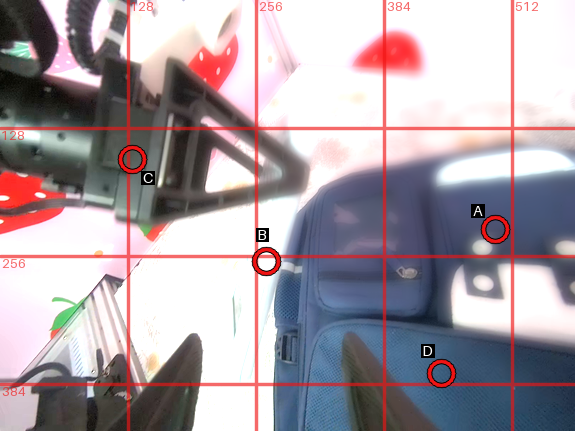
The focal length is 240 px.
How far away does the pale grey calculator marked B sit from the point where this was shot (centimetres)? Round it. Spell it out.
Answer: fourteen centimetres
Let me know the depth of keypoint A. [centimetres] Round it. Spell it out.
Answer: twenty-five centimetres
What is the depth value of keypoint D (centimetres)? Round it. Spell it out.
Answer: twenty centimetres
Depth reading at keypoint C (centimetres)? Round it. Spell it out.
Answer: nine centimetres
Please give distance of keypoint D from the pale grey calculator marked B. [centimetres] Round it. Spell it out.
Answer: seventeen centimetres
